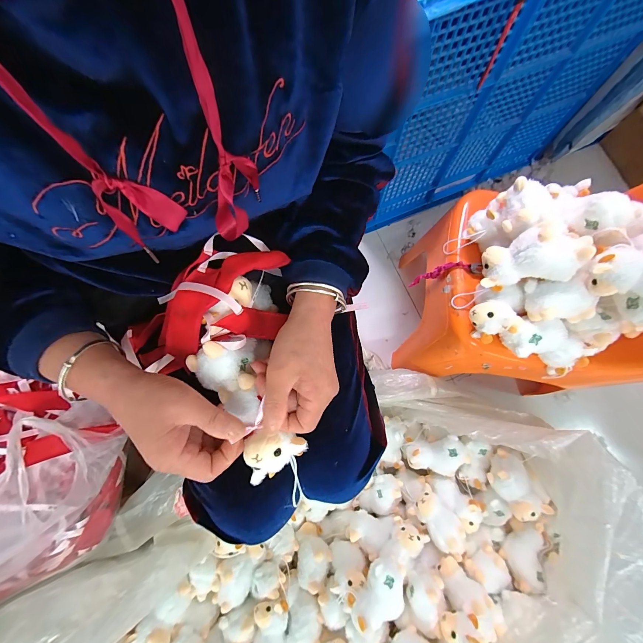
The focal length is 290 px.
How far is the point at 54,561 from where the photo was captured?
0.44 metres

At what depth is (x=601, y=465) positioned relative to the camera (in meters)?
0.43

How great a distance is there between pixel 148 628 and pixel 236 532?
1.257 ft

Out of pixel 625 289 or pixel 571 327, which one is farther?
pixel 571 327

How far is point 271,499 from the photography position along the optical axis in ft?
1.01

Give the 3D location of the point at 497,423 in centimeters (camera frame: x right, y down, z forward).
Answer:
(33.3, 19.3, 54.5)

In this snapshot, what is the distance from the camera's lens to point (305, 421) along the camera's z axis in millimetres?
281

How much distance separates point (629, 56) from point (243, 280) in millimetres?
955

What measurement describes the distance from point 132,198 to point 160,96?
0.229 feet

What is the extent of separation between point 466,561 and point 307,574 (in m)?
0.32

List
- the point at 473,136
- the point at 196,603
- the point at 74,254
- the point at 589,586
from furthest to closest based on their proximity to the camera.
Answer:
the point at 473,136
the point at 196,603
the point at 589,586
the point at 74,254

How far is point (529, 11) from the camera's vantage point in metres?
0.43

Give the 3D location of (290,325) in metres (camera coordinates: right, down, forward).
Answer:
(-0.031, 0.004, 0.289)

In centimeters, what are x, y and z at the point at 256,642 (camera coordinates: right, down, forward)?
(-11.7, 57.5, 51.6)

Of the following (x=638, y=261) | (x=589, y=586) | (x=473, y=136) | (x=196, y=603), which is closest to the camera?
(x=638, y=261)

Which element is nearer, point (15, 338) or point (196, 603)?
point (15, 338)

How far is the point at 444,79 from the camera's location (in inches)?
19.45

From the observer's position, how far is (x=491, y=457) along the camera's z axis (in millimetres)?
625

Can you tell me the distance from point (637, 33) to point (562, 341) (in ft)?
2.16

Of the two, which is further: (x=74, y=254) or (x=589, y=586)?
(x=589, y=586)

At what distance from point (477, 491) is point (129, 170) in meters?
0.79

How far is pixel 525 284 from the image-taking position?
17.18 inches

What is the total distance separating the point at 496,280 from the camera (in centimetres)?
43.3
